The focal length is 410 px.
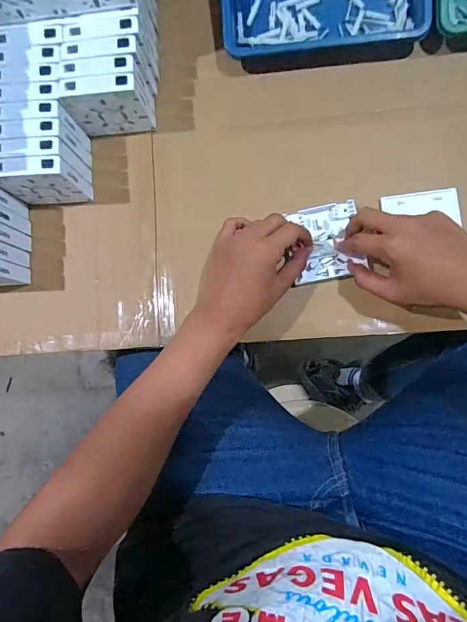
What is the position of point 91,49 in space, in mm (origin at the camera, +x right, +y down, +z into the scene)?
(-156, -289, 456)

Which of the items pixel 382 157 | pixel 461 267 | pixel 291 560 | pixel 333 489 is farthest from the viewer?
pixel 382 157

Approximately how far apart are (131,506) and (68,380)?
990 mm

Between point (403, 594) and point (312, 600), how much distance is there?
7.6cm

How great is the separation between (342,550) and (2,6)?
0.628 m

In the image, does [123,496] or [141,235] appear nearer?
[123,496]

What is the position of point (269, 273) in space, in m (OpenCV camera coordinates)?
(0.037, -0.038, 0.418)

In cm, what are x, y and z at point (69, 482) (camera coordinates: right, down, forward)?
(-14.0, 14.7, 35.5)

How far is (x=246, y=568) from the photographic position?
0.335m

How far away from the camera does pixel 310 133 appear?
520 mm

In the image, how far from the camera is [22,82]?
46.1 cm

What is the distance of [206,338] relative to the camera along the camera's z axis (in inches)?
16.26

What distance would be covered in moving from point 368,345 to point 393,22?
0.763m

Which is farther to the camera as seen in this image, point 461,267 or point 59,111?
point 59,111

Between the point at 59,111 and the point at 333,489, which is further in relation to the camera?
the point at 59,111

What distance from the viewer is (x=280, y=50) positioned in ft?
1.687

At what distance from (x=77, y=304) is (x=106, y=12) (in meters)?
0.332

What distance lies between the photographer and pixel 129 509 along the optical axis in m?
0.380

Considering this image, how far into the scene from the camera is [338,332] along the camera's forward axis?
0.491 meters

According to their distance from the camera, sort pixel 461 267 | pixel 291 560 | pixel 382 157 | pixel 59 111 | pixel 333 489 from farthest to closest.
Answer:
pixel 382 157
pixel 59 111
pixel 333 489
pixel 461 267
pixel 291 560

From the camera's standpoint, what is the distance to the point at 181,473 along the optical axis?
17.23 inches

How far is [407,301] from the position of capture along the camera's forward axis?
40.2 cm

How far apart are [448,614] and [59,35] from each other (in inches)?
25.83
